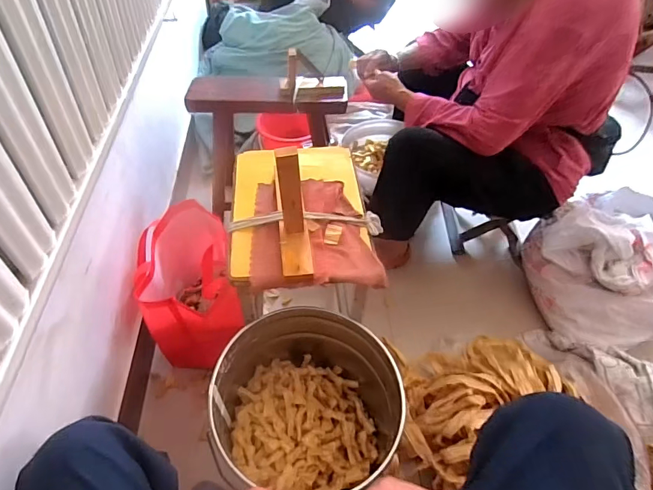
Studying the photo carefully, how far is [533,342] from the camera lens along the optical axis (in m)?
1.016

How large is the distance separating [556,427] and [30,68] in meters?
0.764

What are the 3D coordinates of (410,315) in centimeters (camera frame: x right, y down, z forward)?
(24.4, 21.0, 125.2)

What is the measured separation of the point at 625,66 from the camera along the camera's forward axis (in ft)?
2.717

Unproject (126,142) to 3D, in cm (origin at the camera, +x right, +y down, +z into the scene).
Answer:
(-46.9, -24.1, 92.2)

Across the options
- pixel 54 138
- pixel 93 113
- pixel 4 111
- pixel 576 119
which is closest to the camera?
pixel 4 111

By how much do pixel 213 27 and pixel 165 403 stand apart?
61.89 inches

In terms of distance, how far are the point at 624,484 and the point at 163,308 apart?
0.733 meters

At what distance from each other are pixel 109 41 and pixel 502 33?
77.7cm

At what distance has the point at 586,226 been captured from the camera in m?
0.941

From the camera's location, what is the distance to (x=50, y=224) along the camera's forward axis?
1.755 feet

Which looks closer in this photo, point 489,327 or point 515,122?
point 515,122

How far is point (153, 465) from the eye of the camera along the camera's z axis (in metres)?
0.507

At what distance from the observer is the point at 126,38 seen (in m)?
0.820

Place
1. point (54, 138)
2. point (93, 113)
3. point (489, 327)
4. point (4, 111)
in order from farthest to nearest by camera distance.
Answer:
point (489, 327) > point (93, 113) > point (54, 138) > point (4, 111)

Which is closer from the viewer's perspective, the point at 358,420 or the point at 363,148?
the point at 358,420

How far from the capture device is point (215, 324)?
0.759 m

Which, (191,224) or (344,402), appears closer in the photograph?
(344,402)

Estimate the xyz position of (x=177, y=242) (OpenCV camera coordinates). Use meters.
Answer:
(-0.346, -0.005, 0.919)

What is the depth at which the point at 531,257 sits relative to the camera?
1.076 metres

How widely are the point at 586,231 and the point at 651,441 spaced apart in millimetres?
413

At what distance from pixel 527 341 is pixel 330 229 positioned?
632 millimetres

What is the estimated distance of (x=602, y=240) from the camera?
935mm
